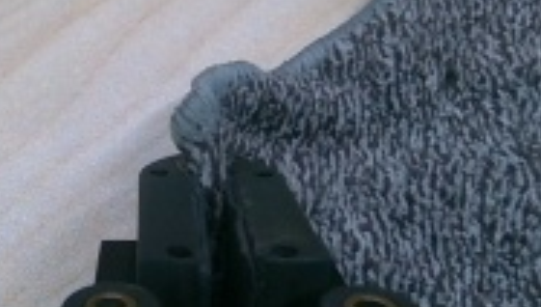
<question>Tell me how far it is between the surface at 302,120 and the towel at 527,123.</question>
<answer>About 38 mm apart.</answer>
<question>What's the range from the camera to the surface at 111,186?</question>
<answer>117 mm or so.</answer>
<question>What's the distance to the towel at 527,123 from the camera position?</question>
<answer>The towel at 527,123 sits about 116 mm away.</answer>
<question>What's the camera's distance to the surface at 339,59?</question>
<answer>119 mm from the camera.</answer>
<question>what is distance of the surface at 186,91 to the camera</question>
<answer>The camera is 130 mm from the surface at 186,91.</answer>
